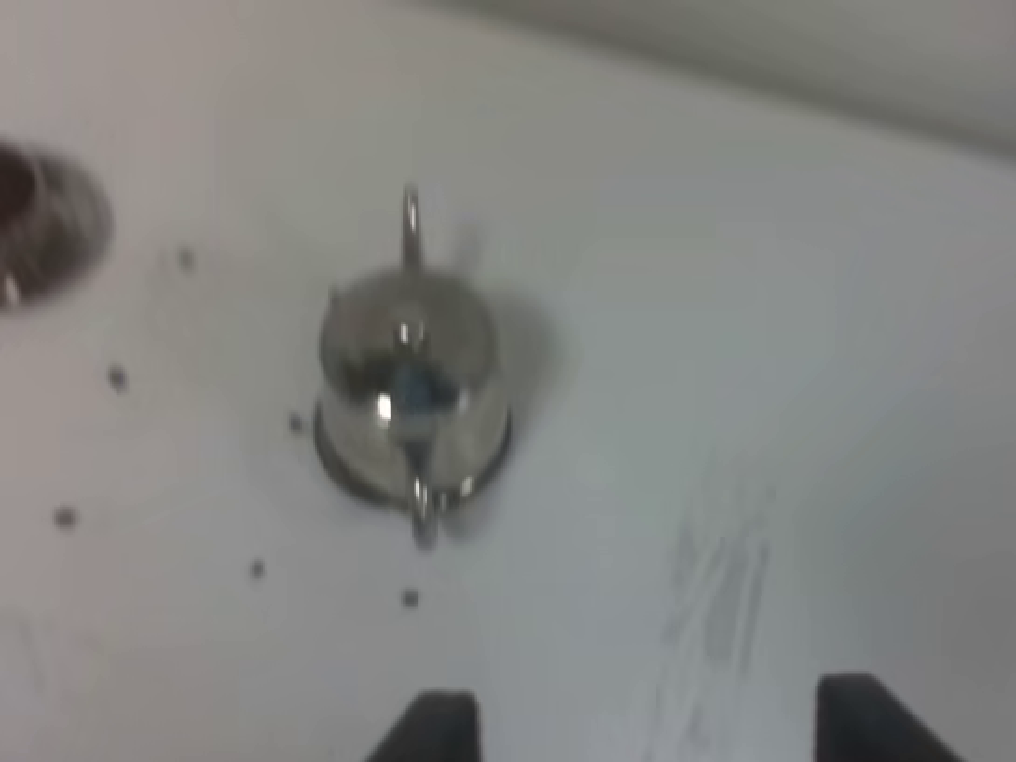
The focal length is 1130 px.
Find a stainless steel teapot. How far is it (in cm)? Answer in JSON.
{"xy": [412, 423], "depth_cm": 46.4}
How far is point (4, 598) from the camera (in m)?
0.50
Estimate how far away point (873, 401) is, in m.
0.61
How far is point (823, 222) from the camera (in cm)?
64.7
